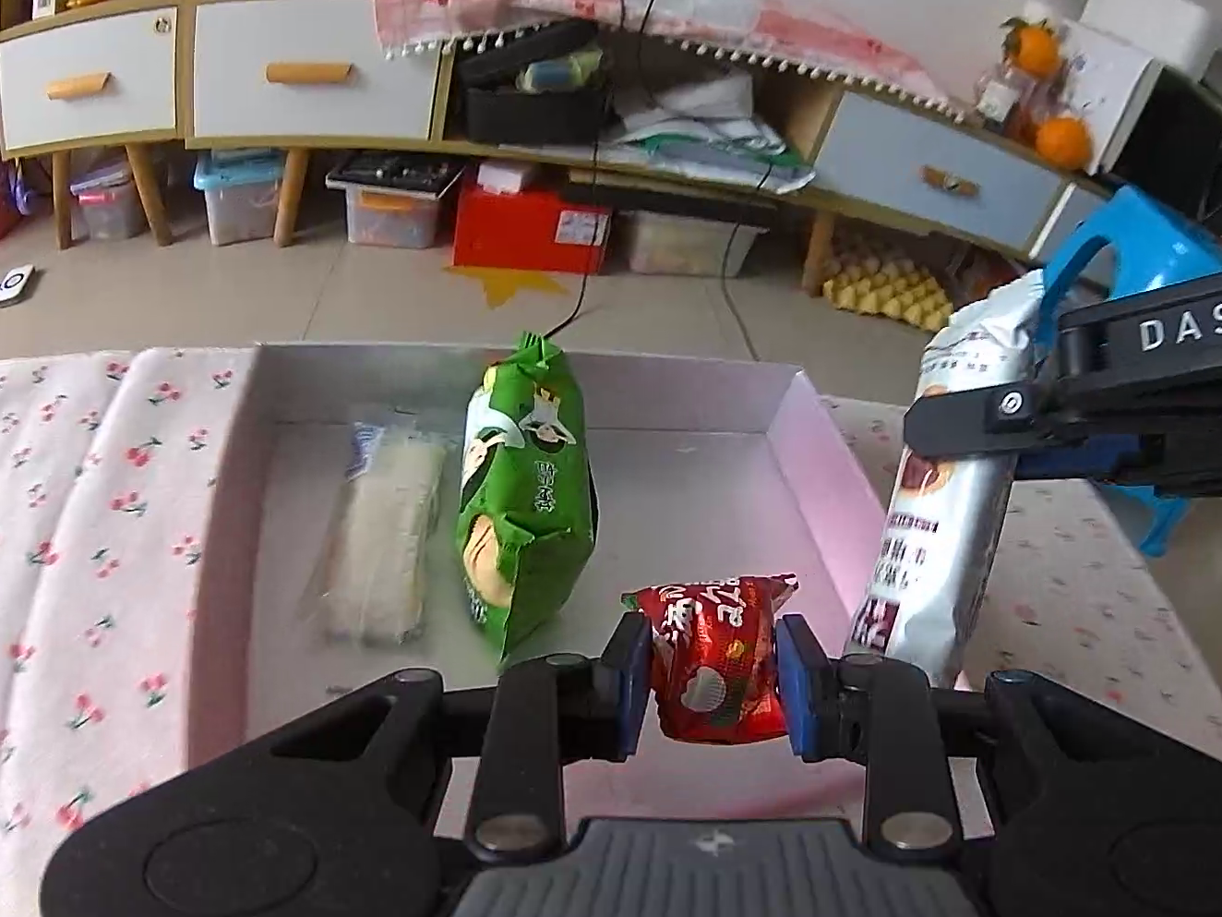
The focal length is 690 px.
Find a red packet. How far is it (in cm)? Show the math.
Location: (715, 674)
Edges: (710, 582), (726, 743)
Size in pixels = √((726 - 710)² + (743 - 582)²) = 162 px
Actual size ≈ 3.5 cm
Depth = focal length · actual size / size in pixels = 690 · 3.5 / 162 = 14.9 cm
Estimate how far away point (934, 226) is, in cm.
106.4
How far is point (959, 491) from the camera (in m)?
0.18
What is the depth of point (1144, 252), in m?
0.77
